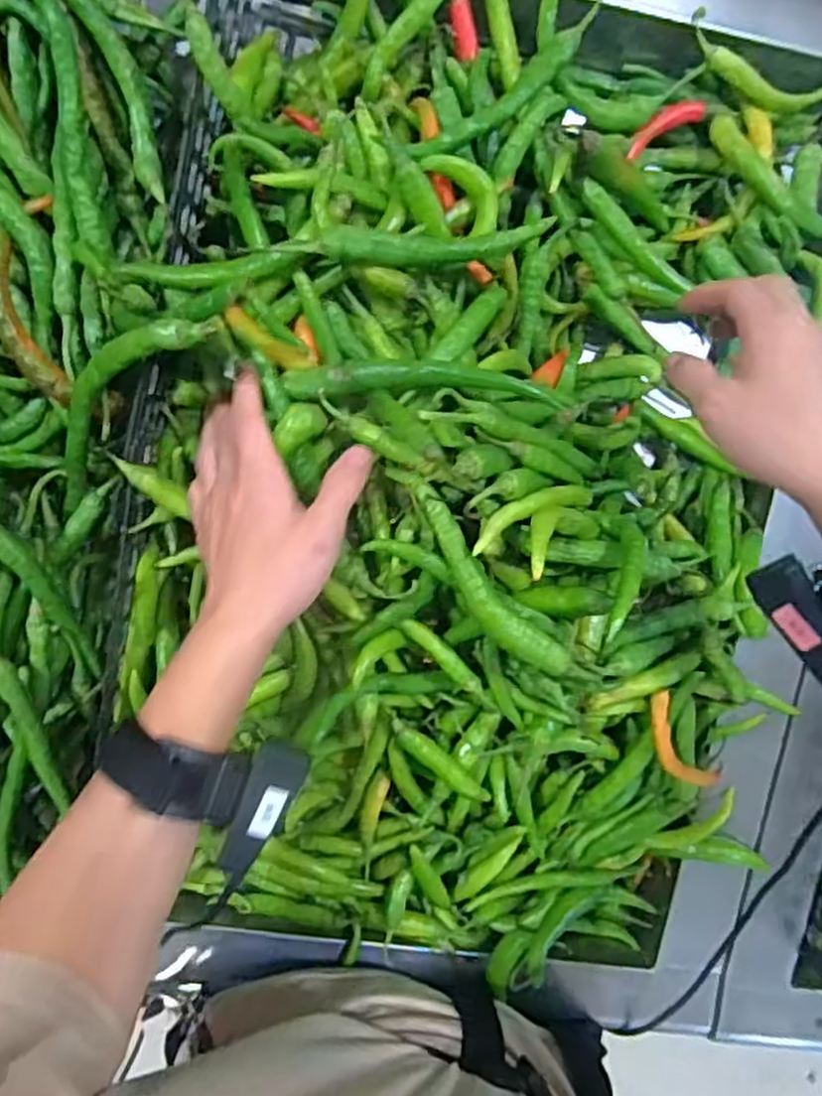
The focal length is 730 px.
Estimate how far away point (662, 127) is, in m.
0.518
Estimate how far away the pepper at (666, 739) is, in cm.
52.5
